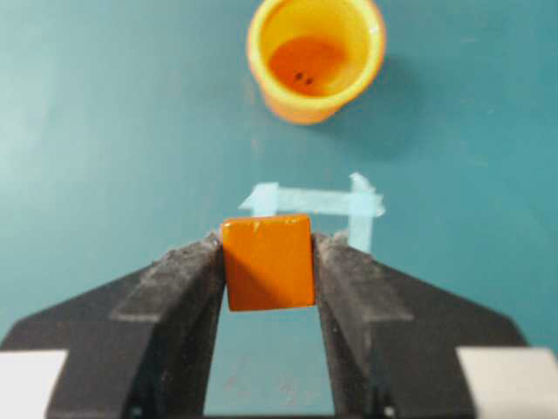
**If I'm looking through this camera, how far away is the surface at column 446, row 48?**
about 31.9 cm

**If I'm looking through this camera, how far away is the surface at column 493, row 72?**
about 32.0 cm

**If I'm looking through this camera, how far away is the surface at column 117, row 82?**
about 31.3 cm

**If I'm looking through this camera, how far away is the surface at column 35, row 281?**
about 30.5 cm

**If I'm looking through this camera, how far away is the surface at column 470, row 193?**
about 31.6 cm

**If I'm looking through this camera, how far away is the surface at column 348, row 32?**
about 28.2 cm

